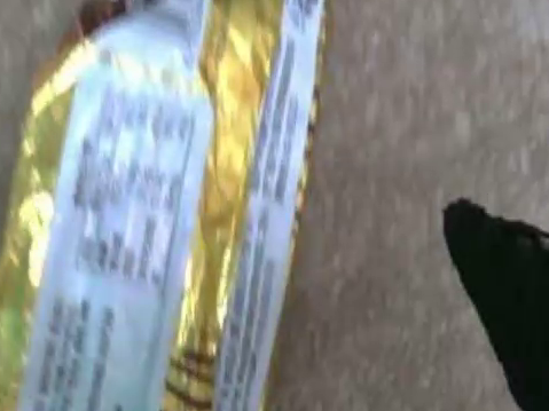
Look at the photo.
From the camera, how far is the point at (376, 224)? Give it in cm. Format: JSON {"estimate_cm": 17.5}
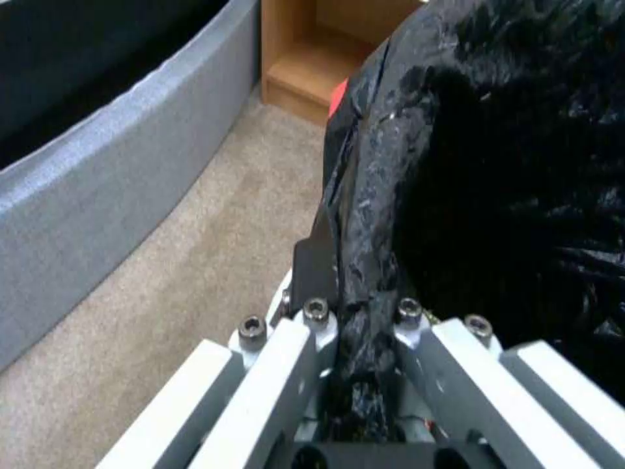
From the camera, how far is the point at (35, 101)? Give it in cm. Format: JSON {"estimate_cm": 39.1}
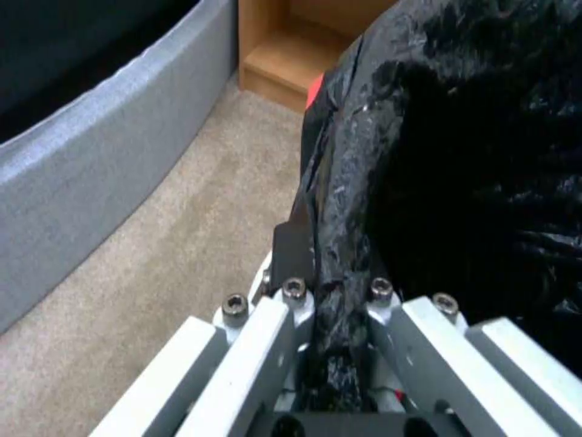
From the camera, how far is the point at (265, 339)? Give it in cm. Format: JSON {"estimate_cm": 7.9}
